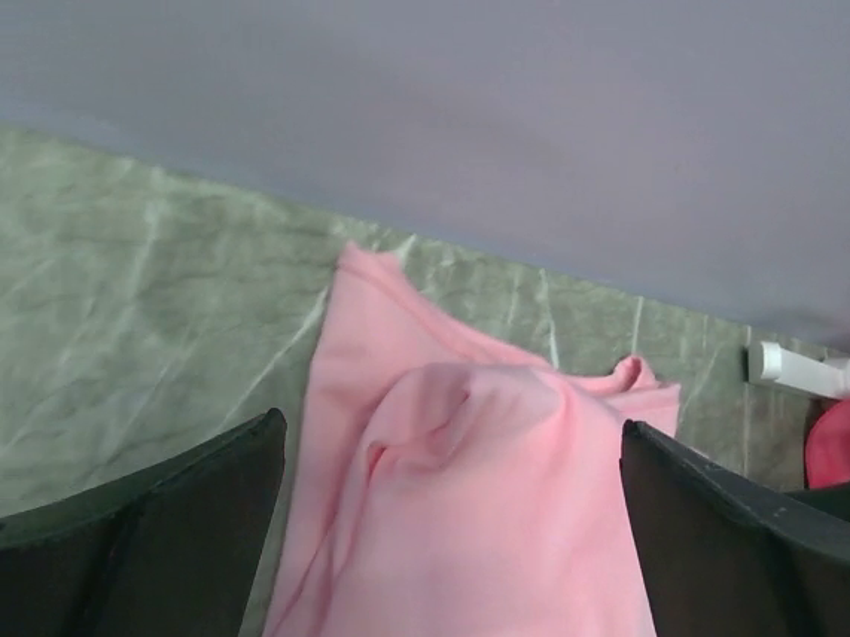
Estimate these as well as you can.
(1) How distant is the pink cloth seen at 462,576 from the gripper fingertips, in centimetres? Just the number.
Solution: 12
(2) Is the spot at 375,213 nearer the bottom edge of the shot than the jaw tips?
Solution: no
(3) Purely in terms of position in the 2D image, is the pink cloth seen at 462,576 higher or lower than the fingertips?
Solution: lower
